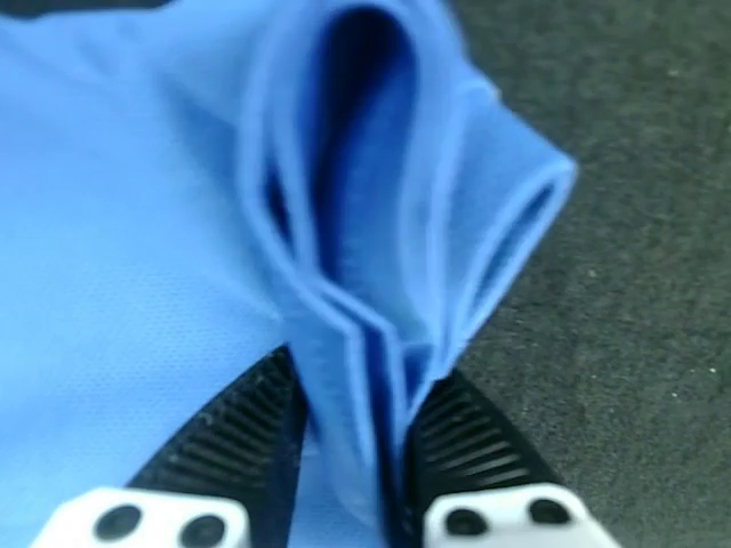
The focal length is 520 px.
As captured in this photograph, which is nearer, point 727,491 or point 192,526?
point 192,526

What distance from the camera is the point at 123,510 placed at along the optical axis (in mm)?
75

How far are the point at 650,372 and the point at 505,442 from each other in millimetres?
51

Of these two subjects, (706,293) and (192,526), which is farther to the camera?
(706,293)

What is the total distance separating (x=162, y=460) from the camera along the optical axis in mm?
87

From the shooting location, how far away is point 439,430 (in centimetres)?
9.4

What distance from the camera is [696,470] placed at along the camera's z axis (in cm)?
13.9

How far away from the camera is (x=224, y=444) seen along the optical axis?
90mm

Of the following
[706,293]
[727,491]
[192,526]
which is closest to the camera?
[192,526]

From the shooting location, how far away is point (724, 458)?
13.6 cm

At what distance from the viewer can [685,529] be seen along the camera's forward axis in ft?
0.511

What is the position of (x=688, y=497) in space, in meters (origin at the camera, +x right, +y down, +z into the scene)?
(0.093, 0.066, 0.146)

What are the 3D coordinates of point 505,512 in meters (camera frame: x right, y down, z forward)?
(0.021, 0.036, 0.076)

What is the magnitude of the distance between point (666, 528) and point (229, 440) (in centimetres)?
14.1

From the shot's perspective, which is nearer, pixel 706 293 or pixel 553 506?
pixel 553 506

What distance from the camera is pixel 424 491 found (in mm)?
82

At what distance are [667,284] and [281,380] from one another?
8.1cm

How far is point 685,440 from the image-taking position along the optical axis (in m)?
0.132

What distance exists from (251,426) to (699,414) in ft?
0.354

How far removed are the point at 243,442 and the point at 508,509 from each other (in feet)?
0.147

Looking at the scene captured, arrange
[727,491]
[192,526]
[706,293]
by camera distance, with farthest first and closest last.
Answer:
[727,491] > [706,293] > [192,526]

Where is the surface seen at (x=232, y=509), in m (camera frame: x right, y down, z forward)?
(-0.018, 0.035, 0.075)

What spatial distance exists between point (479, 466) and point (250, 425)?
41 mm
